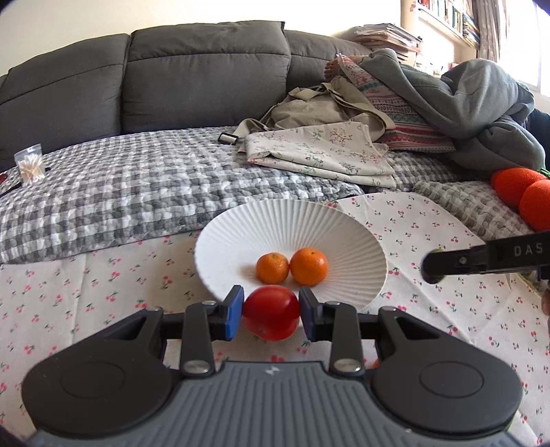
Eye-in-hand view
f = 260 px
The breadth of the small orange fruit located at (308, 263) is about 41 millimeters.
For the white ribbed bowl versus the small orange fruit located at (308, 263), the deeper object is the white ribbed bowl.
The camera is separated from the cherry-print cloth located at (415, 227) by 385 millimeters.
